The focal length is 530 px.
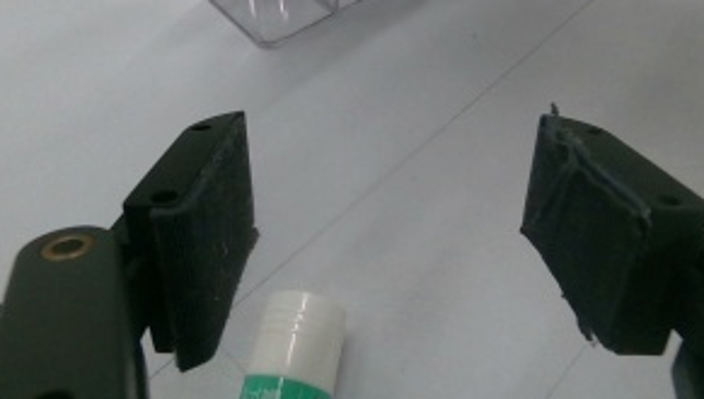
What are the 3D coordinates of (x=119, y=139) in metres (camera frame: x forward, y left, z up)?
(0.216, 0.095, 0.025)

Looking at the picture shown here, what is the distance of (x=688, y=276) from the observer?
7.7 centimetres

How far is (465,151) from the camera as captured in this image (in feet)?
0.70

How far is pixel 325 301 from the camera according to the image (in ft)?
0.51

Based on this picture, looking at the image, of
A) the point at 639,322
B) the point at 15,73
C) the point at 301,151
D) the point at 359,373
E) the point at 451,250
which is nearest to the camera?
the point at 639,322

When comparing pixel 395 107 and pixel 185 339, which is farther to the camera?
pixel 395 107

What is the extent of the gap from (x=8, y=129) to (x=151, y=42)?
0.07 m

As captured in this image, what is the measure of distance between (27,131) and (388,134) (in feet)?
0.49

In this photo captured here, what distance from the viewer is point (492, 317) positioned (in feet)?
0.57

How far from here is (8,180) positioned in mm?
204

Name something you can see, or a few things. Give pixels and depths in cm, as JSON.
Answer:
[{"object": "glue stick", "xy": [284, 397], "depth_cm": 13.7}]

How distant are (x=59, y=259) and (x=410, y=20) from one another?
0.719 ft

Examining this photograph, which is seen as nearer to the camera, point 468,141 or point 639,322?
point 639,322

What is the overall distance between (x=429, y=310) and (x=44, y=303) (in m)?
0.13

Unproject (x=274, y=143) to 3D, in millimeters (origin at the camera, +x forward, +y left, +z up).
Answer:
(214, 31, 23)

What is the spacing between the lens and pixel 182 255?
79 millimetres

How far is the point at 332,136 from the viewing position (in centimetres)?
21.7

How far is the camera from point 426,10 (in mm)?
262
